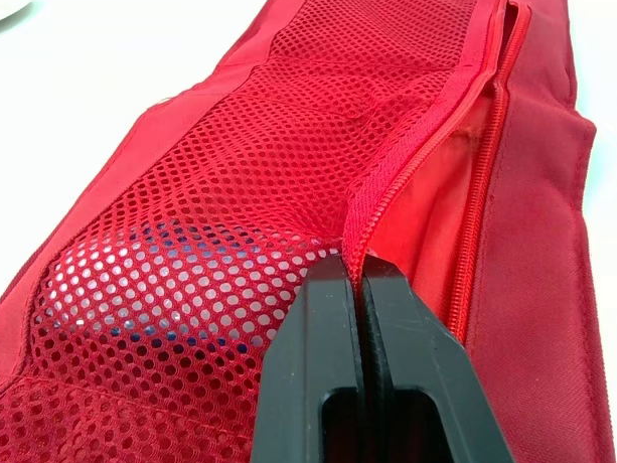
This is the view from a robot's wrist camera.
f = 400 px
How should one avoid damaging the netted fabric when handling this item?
Grip gently and avoid snagging the mesh.

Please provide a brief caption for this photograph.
Robotic gripper at a partly open zipper

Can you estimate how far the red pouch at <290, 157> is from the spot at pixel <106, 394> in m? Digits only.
0.084

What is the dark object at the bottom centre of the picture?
The gripper's jaws

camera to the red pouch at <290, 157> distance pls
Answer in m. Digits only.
0.131

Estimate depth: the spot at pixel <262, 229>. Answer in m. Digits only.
0.106

